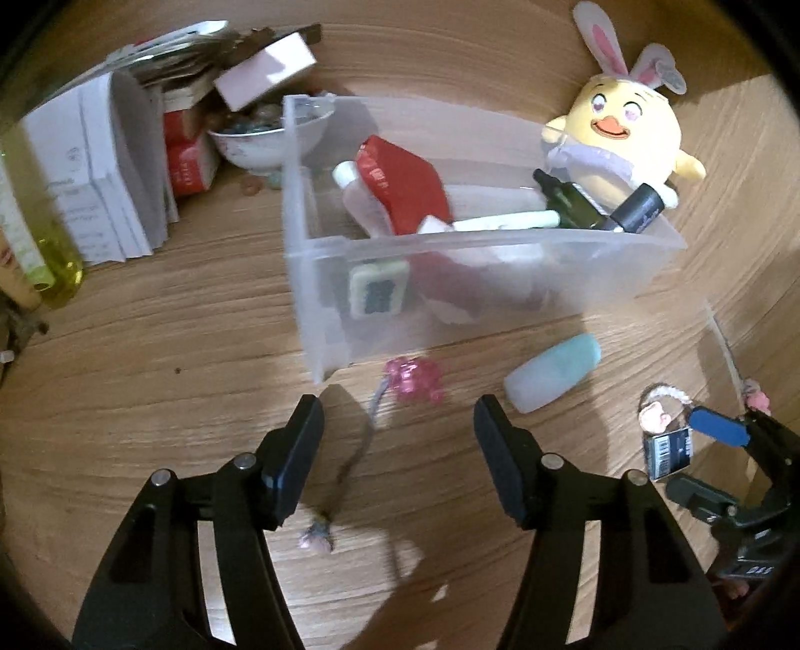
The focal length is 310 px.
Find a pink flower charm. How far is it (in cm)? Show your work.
Pixel: (415, 378)
Edges: (389, 379), (440, 379)
Size in pixels = 440 - 389 = 51 px
Physical size ≈ 2.4 cm
Depth = focal length · physical size / size in pixels = 310 · 2.4 / 51 = 14.6 cm
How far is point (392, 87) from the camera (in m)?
0.25
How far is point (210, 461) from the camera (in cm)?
10.3
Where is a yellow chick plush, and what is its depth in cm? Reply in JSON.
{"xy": [618, 113], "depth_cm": 21.1}
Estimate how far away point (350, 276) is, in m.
0.08
